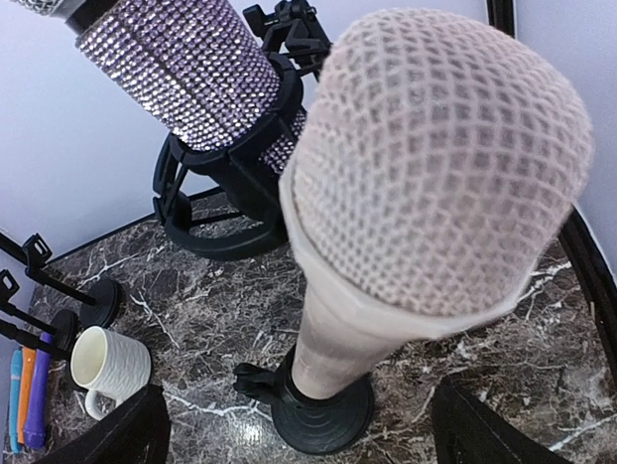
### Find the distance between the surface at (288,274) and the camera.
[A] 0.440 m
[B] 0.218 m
A

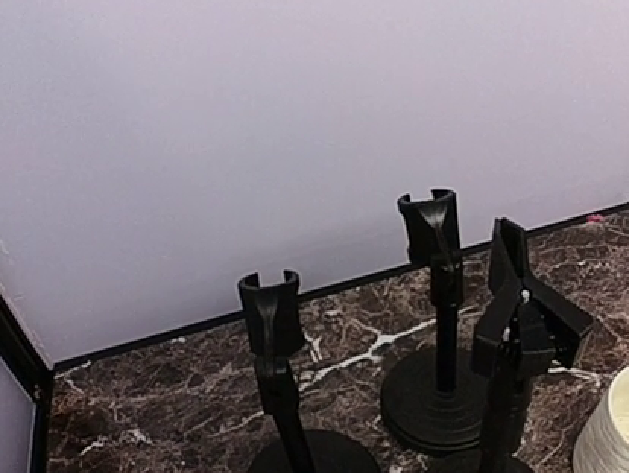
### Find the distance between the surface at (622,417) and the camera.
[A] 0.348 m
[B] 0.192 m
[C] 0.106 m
A

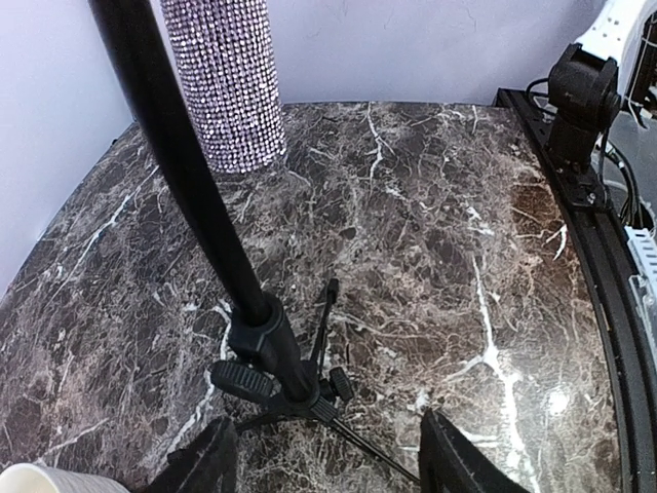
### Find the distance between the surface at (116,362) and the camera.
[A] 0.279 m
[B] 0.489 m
A

